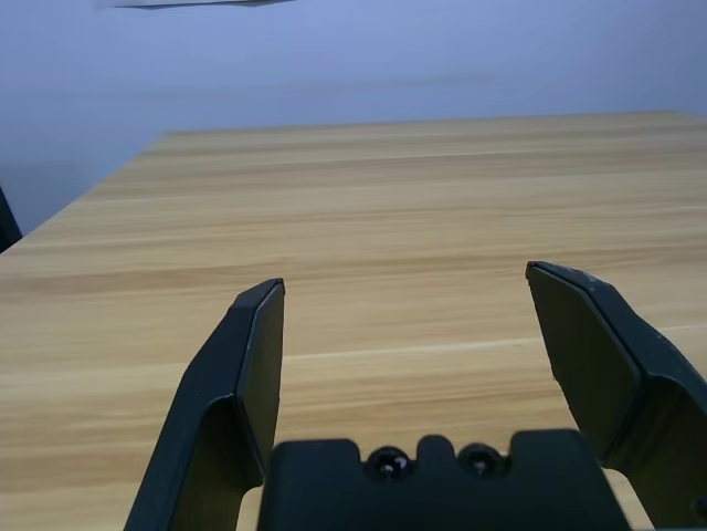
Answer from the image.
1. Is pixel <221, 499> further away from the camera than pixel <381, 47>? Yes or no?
no
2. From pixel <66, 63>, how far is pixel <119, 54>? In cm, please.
10 centimeters
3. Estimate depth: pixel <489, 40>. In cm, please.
73 centimeters
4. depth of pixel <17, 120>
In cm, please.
78 centimeters
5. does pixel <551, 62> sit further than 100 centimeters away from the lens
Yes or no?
no
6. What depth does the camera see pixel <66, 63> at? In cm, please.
74 centimeters
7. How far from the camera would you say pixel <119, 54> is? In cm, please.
74 centimeters
